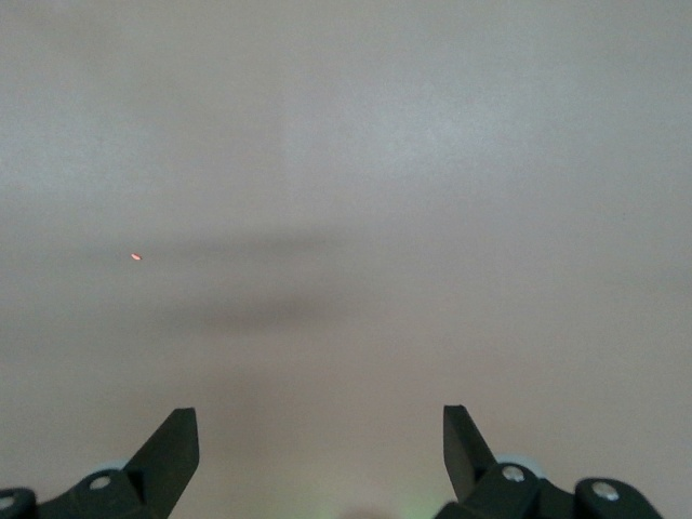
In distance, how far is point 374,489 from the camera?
2.243ft

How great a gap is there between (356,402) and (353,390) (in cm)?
2.1

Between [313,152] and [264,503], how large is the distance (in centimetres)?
57.5

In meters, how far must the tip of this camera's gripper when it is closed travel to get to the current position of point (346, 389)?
0.504

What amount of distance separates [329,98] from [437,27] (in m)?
0.166

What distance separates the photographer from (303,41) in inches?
21.49

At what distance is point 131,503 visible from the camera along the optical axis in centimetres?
9.6

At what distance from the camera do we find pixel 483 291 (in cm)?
60.9

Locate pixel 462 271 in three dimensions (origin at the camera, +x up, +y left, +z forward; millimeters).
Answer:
(-15, -164, 604)

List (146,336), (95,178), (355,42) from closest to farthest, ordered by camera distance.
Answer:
(355,42)
(95,178)
(146,336)

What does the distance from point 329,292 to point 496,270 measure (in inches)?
9.62

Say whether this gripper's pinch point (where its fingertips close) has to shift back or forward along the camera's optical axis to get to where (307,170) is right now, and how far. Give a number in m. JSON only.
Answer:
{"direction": "forward", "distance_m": 0.417}

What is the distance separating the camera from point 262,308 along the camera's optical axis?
62.4cm

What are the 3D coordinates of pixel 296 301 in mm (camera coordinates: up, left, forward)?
(-59, 77, 620)

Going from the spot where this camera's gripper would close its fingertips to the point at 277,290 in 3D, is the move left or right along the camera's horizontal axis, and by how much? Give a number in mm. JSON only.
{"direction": "left", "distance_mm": 94}

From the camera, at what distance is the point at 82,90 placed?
0.567 m

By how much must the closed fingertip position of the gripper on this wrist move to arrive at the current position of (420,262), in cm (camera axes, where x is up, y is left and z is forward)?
(5.8, -11.3, 43.9)

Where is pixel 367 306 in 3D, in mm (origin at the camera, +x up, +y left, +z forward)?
(-67, -27, 619)

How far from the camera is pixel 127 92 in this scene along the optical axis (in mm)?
566

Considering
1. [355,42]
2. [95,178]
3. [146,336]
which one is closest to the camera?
[355,42]

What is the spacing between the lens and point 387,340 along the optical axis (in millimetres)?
629

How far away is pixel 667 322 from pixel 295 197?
573 millimetres

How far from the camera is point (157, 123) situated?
573 millimetres

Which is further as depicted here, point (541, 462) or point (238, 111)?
point (541, 462)

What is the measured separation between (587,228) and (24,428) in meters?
0.930

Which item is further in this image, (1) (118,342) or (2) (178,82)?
(1) (118,342)

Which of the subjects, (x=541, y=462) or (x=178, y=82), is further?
(x=541, y=462)
